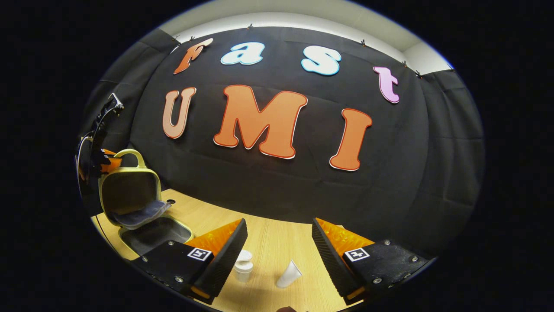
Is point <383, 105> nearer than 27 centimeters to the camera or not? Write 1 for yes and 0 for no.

0

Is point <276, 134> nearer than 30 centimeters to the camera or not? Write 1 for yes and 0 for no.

0

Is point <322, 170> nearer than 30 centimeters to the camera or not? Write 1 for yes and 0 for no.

0

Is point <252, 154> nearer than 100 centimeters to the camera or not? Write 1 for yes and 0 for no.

1

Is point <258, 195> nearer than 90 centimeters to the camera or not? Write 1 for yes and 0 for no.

1

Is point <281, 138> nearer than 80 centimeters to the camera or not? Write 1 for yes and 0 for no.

1

